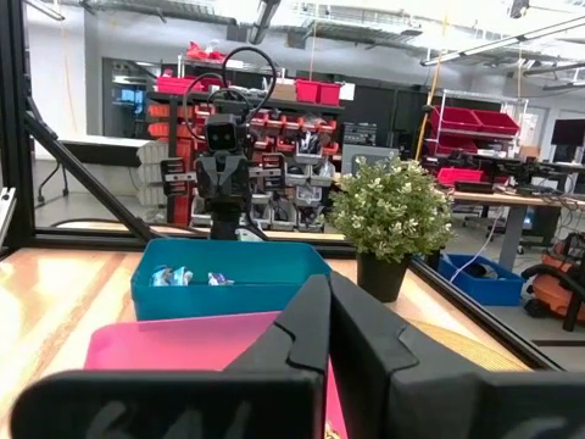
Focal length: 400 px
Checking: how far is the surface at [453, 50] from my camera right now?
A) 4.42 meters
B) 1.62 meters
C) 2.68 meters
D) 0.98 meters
A) 4.42 meters
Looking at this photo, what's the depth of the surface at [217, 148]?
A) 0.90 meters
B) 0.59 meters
B) 0.59 meters
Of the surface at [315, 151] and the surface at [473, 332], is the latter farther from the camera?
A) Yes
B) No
B) No
